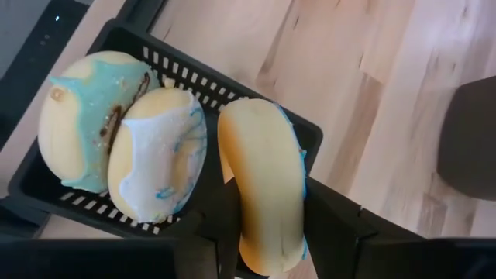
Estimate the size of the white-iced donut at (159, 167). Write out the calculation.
Physical size ≈ 7.6 cm
Edge pixels: (133, 219), (183, 90)
Size in the image = sqrt((183 - 133)^2 + (219 - 90)^2) = 138 px
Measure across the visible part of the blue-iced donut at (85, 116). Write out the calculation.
Physical size ≈ 7.2 cm
Edge pixels: (56, 176), (120, 52)
Size in the image = sqrt((120 - 56)^2 + (176 - 52)^2) = 140 px
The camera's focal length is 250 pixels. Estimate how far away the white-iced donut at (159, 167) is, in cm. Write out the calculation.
Distance from the camera = focal length * physical size / size in the image = 250 * 7.6 / 138 = 13.8 cm
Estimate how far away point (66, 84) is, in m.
0.11
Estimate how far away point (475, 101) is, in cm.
26.7
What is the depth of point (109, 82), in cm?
12.5
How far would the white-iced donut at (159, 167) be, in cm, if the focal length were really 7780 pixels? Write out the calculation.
Distance from the camera = focal length * physical size / size in the image = 7780 * 7.6 / 138 = 428.5 cm
